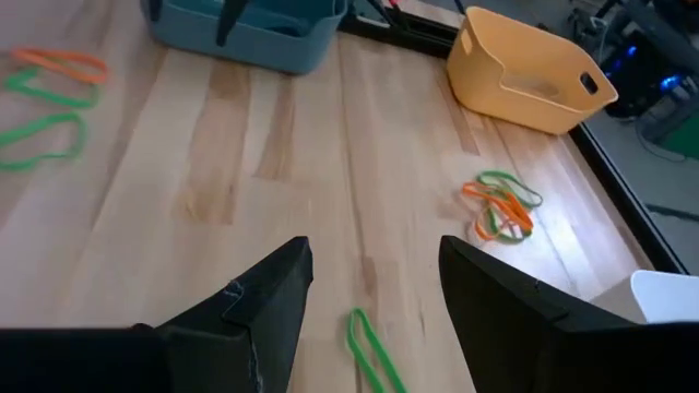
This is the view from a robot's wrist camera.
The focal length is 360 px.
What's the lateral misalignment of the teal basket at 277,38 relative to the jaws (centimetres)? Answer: left: 8.1 cm
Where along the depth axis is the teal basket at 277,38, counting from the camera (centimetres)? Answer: 35.1 cm
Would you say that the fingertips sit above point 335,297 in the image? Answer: yes
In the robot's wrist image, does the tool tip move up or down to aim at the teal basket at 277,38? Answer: up
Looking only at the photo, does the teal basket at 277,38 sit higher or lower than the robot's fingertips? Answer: higher
